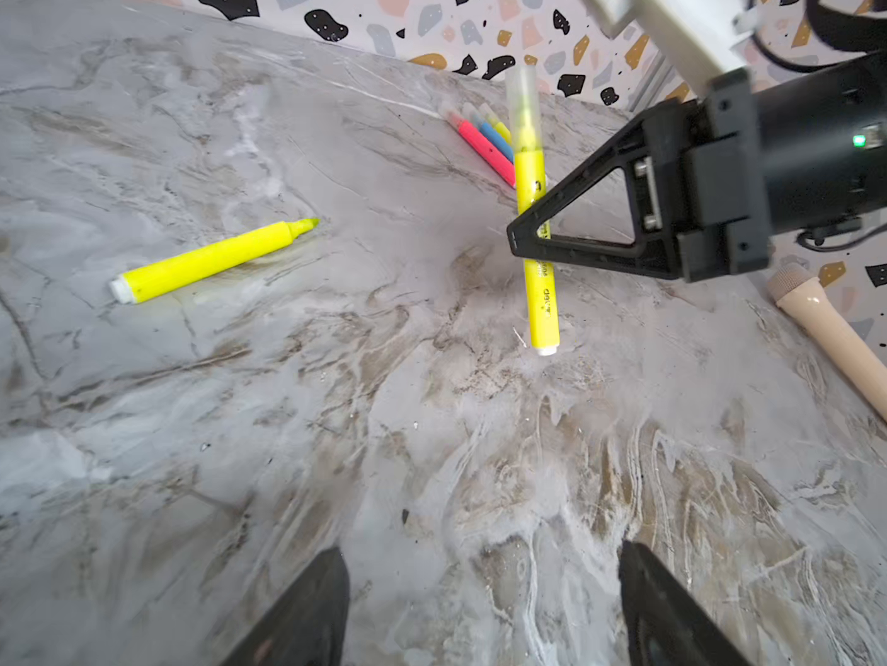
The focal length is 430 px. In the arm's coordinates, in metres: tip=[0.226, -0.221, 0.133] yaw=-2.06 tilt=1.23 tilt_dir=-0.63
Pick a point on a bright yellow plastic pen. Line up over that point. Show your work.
Bright yellow plastic pen: pixel (530, 163)
Spot straight below the gripper: (369, 660)
Error right in the picture ≈ 0.021 m
Error up in the picture ≈ 0.173 m
Picture right, in the arm's axes = (cos(yaw), sin(yaw)) = (cos(-2.06), sin(-2.06)) = (-0.470, -0.883)
Picture up, in the arm's axes = (-sin(yaw), cos(yaw)) = (0.883, -0.470)
Move = error right · picture right + error up · picture up = 0.021 · (-0.470, -0.883) + 0.173 · (0.883, -0.470) = (0.143, -0.100) m
New position = tip + move = (0.226, -0.221) + (0.143, -0.100) = (0.369, -0.321) m
Length of the move = √(0.143² + (-0.100)²) = 0.174 m
Lined up before the move (within 0.02 m)? 0.174 ≥ 0.02, so no
